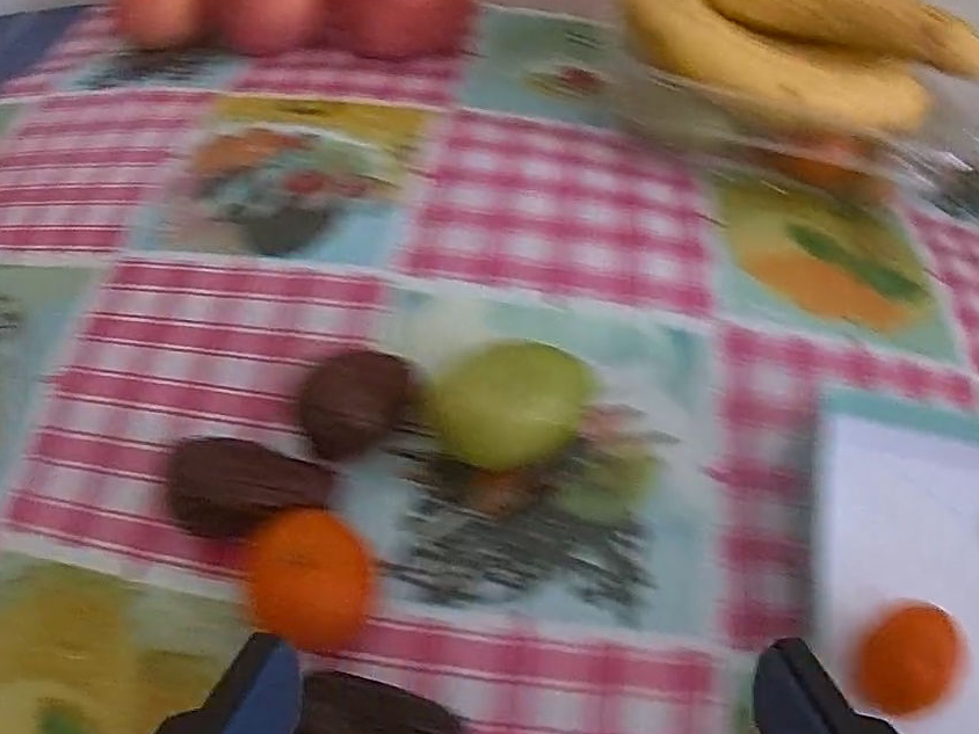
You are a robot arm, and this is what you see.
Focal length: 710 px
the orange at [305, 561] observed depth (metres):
0.166
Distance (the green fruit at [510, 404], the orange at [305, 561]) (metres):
0.068
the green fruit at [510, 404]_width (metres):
0.047
